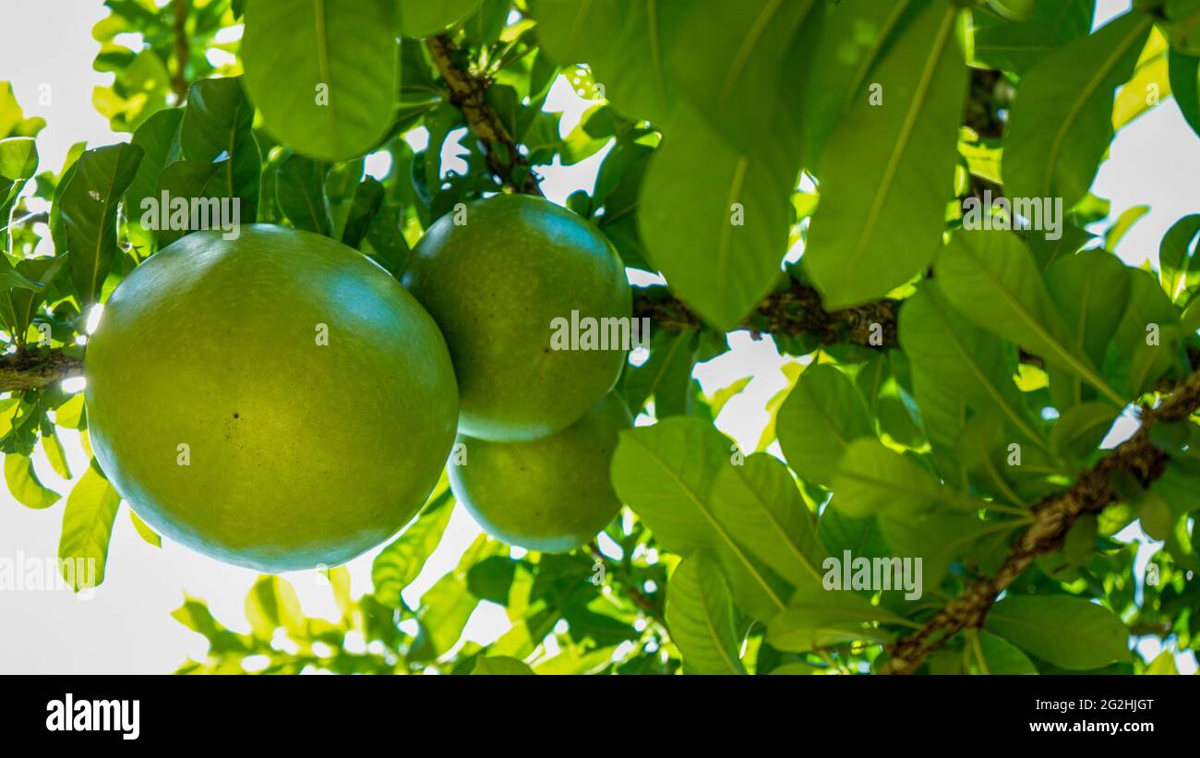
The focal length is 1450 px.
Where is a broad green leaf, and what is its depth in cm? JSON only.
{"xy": [715, 221], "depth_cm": 60.0}
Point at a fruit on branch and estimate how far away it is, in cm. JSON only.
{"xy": [269, 397], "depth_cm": 72.9}
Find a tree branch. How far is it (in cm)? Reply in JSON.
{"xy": [787, 317], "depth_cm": 100.4}
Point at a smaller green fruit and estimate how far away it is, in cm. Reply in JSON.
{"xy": [544, 481], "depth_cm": 96.2}
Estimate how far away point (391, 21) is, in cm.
63.8
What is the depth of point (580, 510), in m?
0.97
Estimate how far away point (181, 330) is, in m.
0.73
